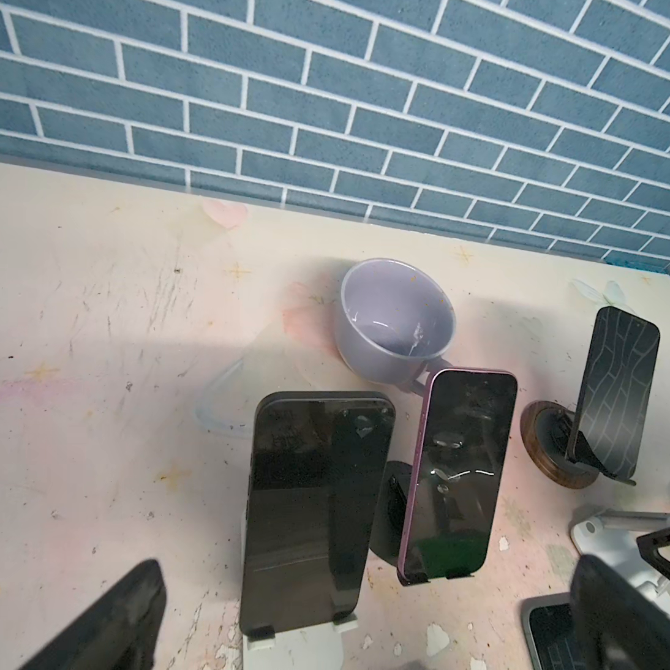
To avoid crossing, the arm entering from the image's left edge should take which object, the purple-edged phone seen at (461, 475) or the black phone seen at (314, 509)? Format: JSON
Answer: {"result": "the black phone"}
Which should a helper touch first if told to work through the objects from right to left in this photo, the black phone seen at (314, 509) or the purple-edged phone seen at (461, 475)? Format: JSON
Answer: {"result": "the purple-edged phone"}
